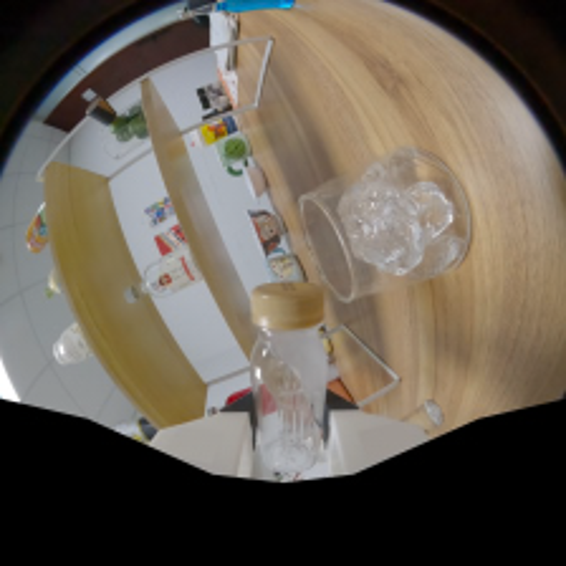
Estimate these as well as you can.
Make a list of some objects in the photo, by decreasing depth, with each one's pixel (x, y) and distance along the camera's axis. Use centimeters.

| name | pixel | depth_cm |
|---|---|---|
| green mug | [233, 150] | 52.5 |
| yellow package | [210, 132] | 49.9 |
| clear bottle with label | [173, 271] | 18.4 |
| clear glass cup | [395, 221] | 8.8 |

